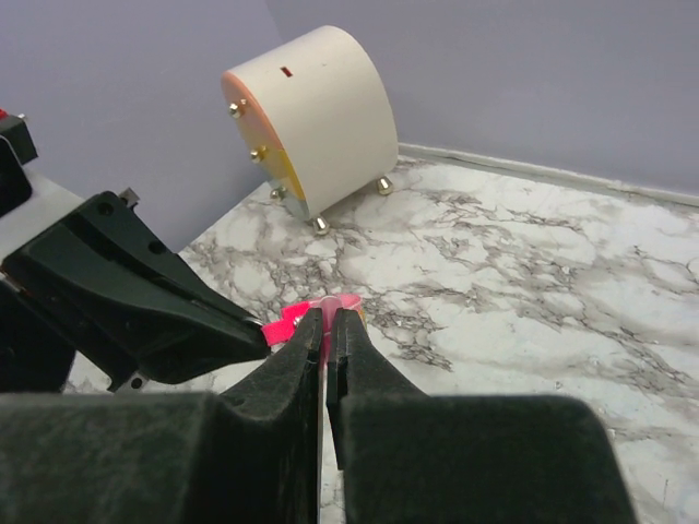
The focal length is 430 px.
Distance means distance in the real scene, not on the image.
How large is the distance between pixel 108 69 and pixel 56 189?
1.798 feet

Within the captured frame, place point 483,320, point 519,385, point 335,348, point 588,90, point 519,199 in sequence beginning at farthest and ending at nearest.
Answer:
1. point 519,199
2. point 588,90
3. point 483,320
4. point 519,385
5. point 335,348

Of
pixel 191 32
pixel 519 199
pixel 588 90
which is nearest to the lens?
pixel 588 90

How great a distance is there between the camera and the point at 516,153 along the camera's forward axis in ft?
2.209

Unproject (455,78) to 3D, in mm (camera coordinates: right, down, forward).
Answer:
(159, -283, 650)

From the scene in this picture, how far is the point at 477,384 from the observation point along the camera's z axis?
1.437 ft

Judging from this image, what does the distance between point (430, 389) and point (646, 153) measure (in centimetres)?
41.0

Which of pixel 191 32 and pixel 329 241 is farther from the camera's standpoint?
pixel 191 32

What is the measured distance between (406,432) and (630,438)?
42.7cm

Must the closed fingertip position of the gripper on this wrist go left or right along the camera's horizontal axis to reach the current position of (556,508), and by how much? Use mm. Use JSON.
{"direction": "right", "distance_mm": 21}

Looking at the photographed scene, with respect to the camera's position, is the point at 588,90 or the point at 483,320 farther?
the point at 588,90

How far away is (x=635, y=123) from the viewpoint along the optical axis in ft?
1.726

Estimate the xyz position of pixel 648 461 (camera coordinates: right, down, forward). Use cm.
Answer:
(24.3, 16.1, 34.8)

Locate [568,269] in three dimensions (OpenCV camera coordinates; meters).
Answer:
(0.256, 0.006, 0.504)

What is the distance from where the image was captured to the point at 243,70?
1.860 ft

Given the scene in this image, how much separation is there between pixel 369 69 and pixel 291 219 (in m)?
0.284

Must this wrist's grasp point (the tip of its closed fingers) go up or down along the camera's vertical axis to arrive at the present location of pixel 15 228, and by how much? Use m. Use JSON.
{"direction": "up", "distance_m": 0.036}

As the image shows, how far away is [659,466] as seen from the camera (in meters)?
0.343

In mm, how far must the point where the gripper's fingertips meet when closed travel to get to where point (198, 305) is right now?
91

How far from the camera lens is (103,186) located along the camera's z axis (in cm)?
70.0

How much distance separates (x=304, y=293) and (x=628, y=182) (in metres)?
0.469

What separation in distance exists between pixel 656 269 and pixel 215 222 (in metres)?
0.733

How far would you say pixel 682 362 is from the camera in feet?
1.289

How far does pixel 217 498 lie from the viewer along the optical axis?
3.1 cm

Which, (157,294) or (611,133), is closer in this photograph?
(157,294)

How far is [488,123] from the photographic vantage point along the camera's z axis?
0.670 m

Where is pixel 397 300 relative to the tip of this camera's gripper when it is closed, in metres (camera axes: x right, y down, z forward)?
(0.065, 0.028, 0.400)
